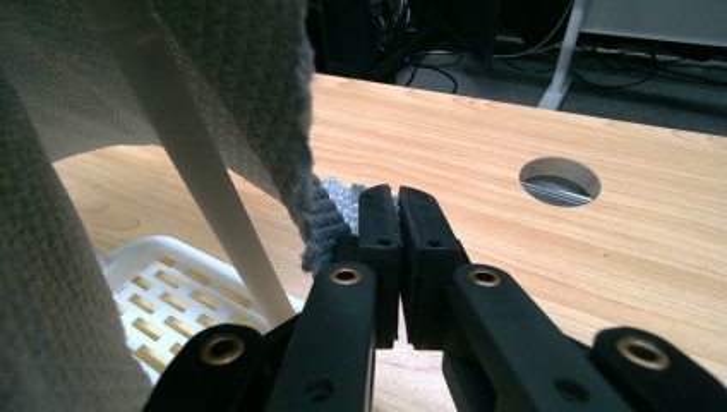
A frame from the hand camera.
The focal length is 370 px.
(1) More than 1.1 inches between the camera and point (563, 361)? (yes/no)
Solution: yes
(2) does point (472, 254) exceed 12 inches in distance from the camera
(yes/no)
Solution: no
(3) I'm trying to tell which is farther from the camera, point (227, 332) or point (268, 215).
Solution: I think point (268, 215).
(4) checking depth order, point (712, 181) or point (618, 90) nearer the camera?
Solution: That would be point (712, 181).
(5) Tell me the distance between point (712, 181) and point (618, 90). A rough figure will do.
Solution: About 56 inches apart.
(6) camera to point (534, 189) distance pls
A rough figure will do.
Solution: 10 inches from the camera.
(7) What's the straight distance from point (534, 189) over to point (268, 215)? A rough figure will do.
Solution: I'd say 7 inches.
